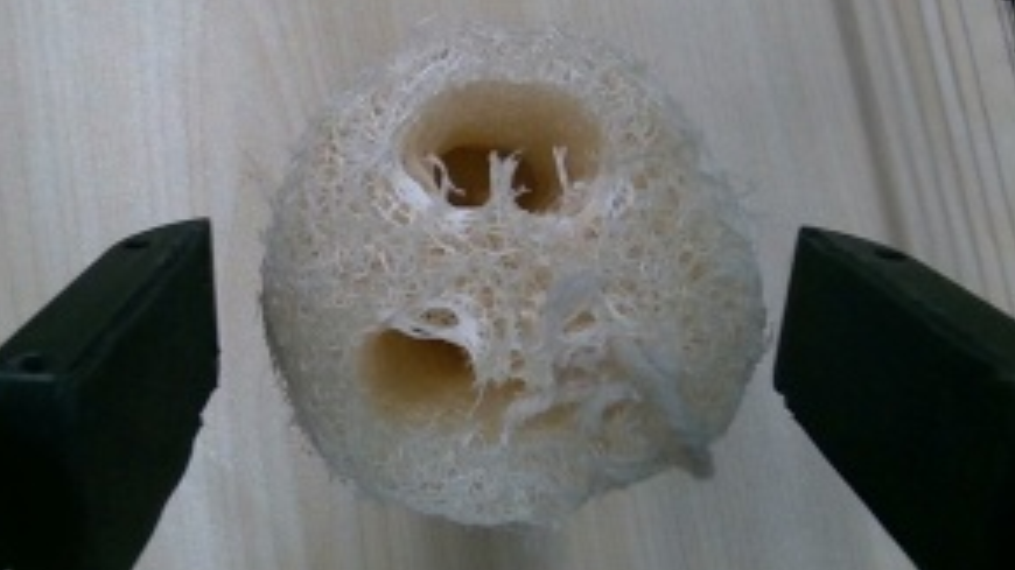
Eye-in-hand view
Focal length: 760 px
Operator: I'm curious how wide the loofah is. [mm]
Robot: It measures about 59 mm.
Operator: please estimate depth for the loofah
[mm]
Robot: About 90 mm from the camera.
